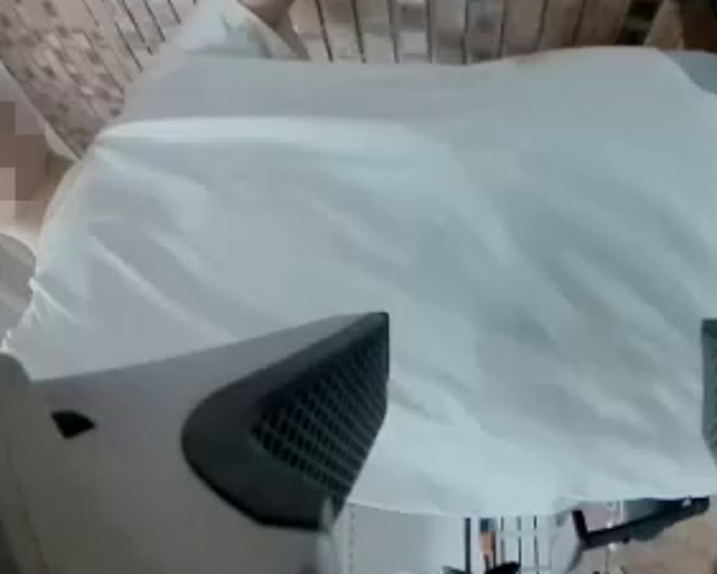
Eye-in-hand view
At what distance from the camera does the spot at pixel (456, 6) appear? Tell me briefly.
About 46.8 cm.
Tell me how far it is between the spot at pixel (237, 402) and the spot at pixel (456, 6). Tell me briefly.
roughly 60.7 cm
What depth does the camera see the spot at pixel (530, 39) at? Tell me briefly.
48.2 cm, roughly.
